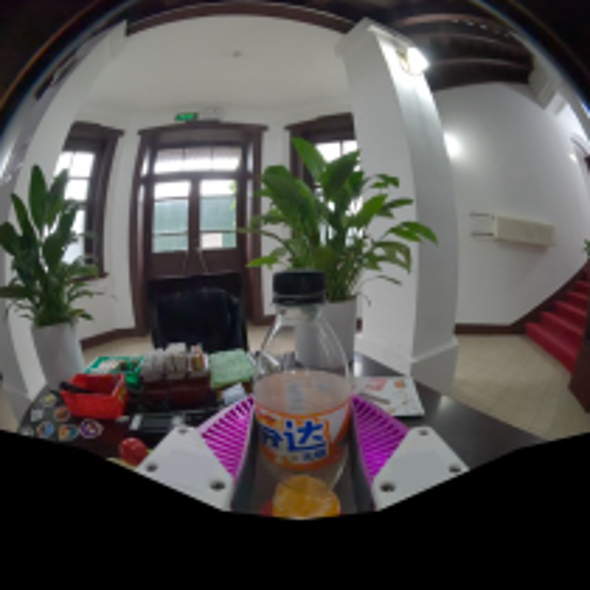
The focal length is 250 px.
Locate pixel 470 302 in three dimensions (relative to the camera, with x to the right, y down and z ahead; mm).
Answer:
(2245, 87, 2554)

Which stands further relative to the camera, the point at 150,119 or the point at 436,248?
the point at 150,119

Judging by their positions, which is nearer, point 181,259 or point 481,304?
point 481,304

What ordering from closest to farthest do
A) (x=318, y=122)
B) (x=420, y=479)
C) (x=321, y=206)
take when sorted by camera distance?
1. (x=420, y=479)
2. (x=321, y=206)
3. (x=318, y=122)

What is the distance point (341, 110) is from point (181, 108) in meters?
2.461

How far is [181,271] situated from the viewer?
348.9 cm

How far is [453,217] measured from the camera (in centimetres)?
115.9

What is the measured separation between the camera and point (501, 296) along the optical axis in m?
2.252

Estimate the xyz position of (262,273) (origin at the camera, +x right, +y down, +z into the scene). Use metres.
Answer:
(-0.471, -0.307, 3.543)

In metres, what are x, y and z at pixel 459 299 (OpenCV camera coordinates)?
(2.116, 0.051, 2.653)

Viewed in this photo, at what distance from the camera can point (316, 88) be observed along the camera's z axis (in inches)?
95.39

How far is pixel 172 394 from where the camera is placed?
1.259ft

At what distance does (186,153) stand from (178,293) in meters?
3.465

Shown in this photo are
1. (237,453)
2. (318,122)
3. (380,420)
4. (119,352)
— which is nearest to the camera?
(237,453)

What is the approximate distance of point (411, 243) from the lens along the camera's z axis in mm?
1079

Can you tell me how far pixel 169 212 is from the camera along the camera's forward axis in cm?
328.3

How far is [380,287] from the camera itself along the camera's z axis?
4.293 feet

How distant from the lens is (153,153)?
9.550 ft

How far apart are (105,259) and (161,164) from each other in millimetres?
1724

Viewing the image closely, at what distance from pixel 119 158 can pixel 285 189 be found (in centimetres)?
373.2

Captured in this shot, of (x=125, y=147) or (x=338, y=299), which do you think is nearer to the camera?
(x=338, y=299)

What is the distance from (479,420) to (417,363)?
88.4 cm

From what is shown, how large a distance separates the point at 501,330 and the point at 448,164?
243.5cm
